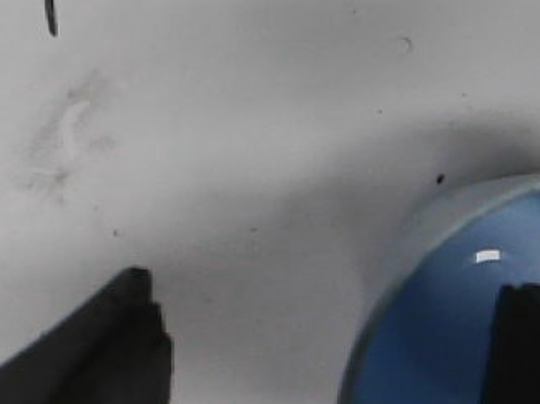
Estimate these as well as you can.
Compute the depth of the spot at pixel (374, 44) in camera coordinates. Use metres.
roughly 0.183 m
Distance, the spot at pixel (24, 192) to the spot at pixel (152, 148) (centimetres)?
roughly 3.0 cm
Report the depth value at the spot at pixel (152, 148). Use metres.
roughly 0.189 m
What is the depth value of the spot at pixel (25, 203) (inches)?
roughly 7.6 in
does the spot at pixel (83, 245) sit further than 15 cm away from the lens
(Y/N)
Y
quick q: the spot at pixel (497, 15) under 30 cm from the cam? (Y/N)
Y
